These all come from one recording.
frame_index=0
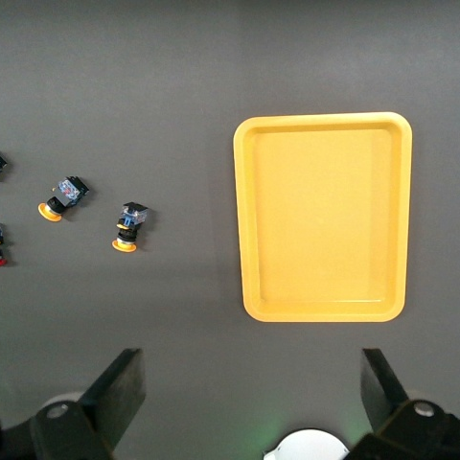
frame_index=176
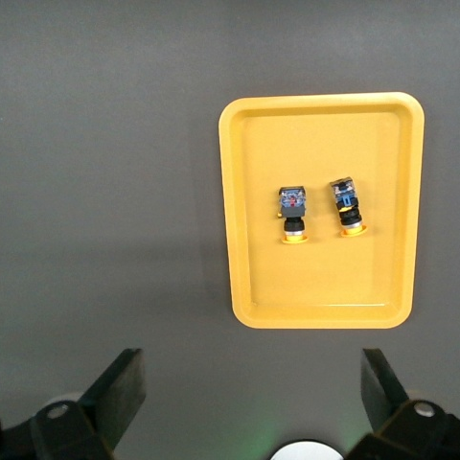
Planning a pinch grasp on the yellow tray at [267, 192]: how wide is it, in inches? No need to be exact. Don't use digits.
Ten inches.
